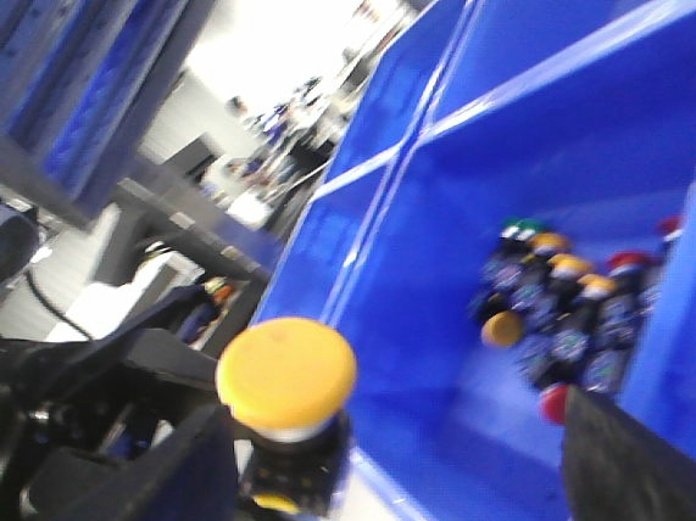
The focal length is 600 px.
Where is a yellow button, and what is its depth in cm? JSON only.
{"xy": [288, 371], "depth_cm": 16.7}
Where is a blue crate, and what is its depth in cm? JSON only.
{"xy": [638, 118], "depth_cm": 43.3}
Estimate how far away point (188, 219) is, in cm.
105.9
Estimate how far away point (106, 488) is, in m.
0.084
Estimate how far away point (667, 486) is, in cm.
8.0
